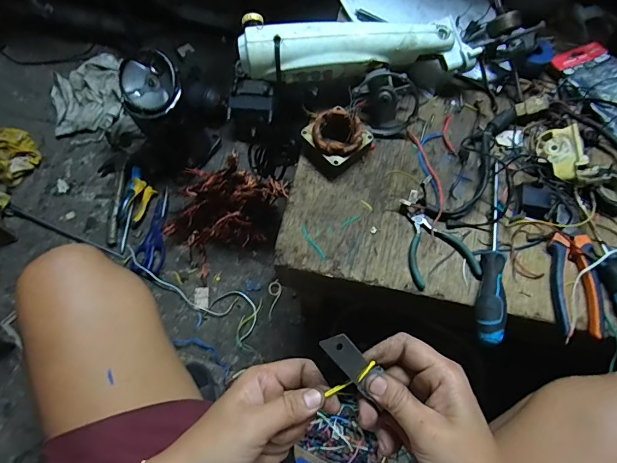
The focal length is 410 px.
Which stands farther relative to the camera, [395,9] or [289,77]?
[395,9]

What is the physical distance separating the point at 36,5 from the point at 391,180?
1186 mm

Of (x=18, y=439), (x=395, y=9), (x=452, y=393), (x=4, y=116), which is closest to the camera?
(x=452, y=393)

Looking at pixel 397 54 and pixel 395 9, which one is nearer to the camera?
pixel 397 54

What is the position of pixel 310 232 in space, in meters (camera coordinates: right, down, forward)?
(0.003, 0.002, 0.542)

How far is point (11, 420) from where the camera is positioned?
752 millimetres

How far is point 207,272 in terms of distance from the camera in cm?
86.1

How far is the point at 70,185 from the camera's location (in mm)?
947

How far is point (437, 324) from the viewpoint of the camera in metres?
0.738

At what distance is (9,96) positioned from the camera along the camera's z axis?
1.058m

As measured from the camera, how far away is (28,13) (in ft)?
3.780

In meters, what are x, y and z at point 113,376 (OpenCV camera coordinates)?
(-0.211, 0.158, 0.450)

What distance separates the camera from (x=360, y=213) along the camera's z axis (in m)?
0.553

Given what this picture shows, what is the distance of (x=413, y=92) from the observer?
55.2 cm

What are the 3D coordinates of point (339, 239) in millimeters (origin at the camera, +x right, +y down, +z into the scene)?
(42, 11, 537)

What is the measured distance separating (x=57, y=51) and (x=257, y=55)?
91.4cm

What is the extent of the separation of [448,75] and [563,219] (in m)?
0.278

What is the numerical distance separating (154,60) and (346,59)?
0.422m

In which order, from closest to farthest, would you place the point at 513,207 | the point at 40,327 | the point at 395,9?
the point at 40,327 < the point at 513,207 < the point at 395,9

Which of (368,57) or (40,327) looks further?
(368,57)

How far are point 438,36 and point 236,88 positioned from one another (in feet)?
1.600

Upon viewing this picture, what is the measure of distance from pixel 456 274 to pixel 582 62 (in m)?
0.404

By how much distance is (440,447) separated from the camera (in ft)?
0.851
